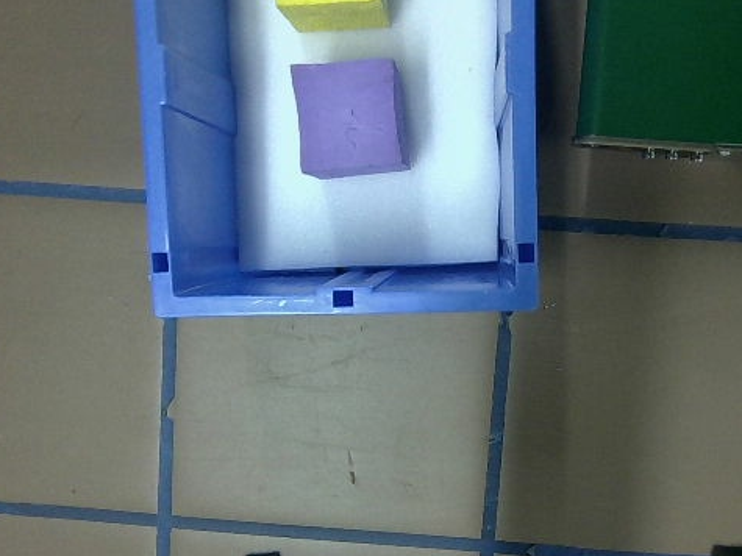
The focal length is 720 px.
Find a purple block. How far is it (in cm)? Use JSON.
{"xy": [349, 102], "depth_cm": 41.7}
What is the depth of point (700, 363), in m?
0.508
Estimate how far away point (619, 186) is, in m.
0.494
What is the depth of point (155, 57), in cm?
36.5
